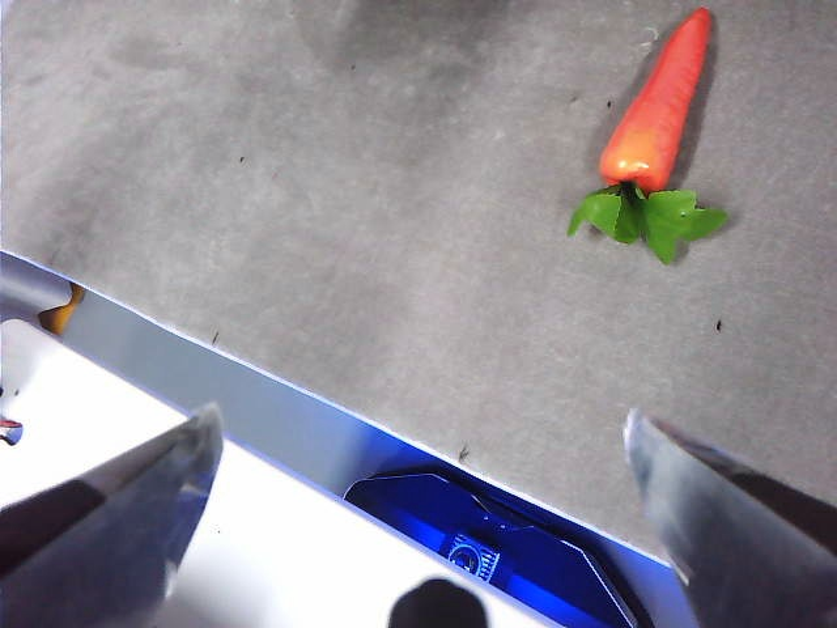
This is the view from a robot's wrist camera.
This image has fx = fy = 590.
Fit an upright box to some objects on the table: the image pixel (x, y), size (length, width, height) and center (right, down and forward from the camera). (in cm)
1. orange toy carrot: [637, 162]; [17.0, 7.1, 4.8]; [15.7, -11.0, 34.5] cm

